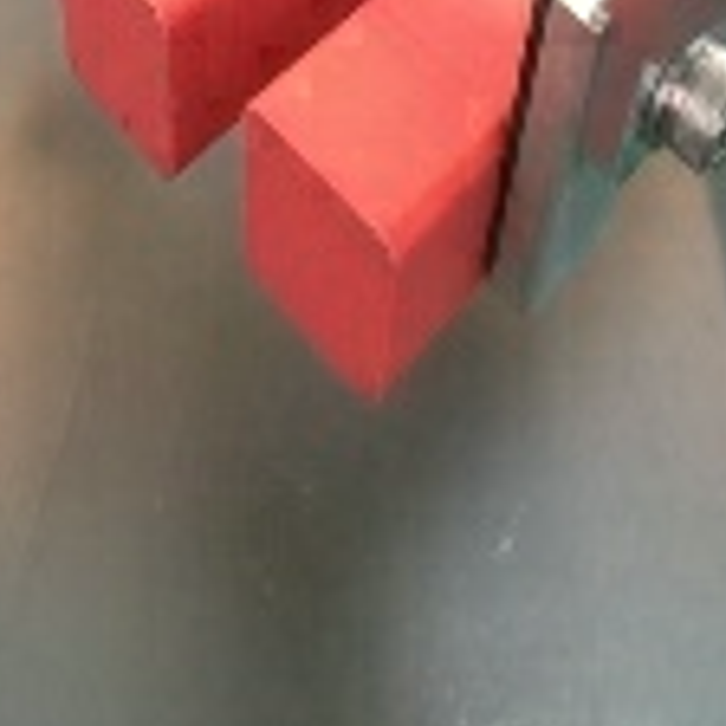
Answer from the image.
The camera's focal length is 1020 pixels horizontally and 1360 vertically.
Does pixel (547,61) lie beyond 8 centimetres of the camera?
Yes
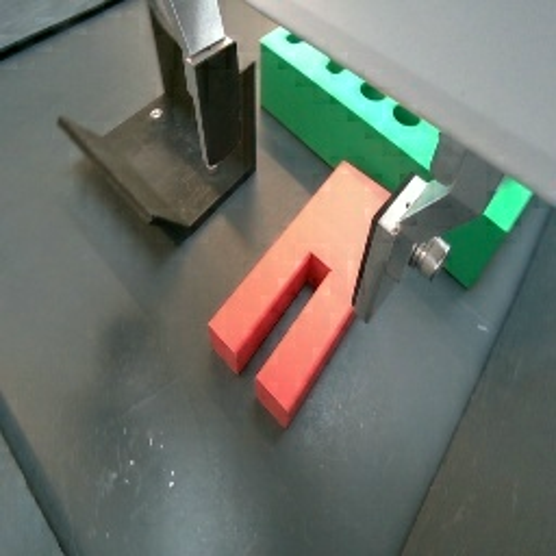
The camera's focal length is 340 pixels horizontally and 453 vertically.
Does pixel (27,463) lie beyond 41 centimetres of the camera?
No
